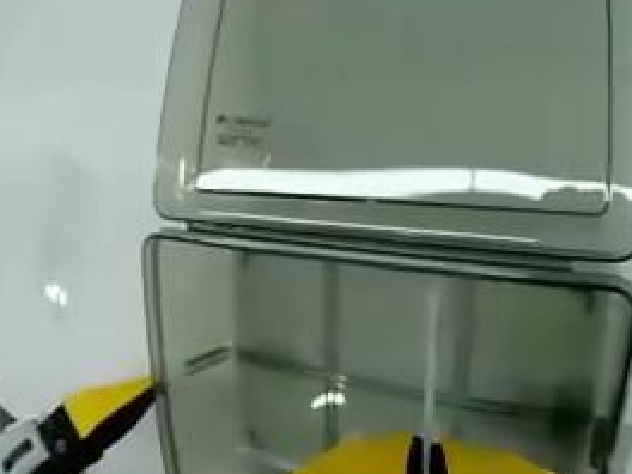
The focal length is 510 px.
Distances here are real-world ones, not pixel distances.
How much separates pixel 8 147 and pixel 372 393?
1.064ft

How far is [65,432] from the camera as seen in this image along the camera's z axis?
196mm

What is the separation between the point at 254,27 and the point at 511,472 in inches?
6.32

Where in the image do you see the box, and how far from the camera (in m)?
(214, 417), 0.211 m

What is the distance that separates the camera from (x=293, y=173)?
16.3cm

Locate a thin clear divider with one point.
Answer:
(429, 345)

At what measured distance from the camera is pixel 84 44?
0.893 feet

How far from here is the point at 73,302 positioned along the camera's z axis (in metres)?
0.29

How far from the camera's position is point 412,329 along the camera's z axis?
177 millimetres

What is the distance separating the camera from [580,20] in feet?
0.38

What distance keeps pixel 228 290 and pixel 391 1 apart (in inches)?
5.22

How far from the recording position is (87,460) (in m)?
0.20

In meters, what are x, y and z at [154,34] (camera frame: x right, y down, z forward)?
(-0.087, -0.100, 0.236)

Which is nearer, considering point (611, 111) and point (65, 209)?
point (611, 111)

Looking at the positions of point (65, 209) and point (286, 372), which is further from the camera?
point (65, 209)

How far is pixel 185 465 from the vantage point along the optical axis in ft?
0.63

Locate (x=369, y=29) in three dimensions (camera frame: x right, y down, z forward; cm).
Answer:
(1.5, -6.5, 15.0)

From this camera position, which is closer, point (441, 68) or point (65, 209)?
point (441, 68)

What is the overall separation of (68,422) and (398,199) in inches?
6.82
